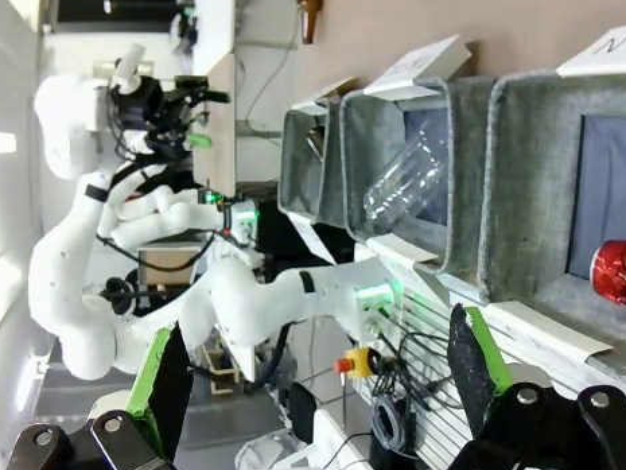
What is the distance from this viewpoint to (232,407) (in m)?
4.853

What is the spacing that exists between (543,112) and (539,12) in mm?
126

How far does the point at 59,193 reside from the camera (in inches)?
207.98

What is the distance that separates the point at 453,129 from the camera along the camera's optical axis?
1.589 feet

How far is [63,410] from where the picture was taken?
4046 mm

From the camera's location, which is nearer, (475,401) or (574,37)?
(475,401)

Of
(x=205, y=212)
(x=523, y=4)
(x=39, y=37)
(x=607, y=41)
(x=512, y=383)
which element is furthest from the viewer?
(x=39, y=37)

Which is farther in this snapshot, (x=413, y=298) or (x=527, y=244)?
(x=413, y=298)

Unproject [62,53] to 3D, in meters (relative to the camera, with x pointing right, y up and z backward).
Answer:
(-2.913, 2.099, -4.931)

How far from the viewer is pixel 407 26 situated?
718 mm

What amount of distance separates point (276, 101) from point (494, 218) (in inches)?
89.96

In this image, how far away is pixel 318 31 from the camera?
1046 mm

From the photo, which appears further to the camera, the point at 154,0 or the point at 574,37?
the point at 154,0

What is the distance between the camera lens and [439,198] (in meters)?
0.677

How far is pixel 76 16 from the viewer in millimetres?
4838

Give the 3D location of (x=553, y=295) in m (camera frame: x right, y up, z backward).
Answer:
(0.245, -0.063, -0.457)

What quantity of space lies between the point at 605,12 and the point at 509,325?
1.035 ft

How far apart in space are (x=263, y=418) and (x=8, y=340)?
8.420ft

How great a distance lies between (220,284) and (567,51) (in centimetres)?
75.7

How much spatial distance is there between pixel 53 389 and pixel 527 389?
5.147m

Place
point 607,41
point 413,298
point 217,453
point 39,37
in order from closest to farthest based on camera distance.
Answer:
point 607,41
point 413,298
point 217,453
point 39,37

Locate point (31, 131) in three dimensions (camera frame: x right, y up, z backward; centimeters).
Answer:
(-315.7, 114.2, -480.5)

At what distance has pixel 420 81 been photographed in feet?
1.748
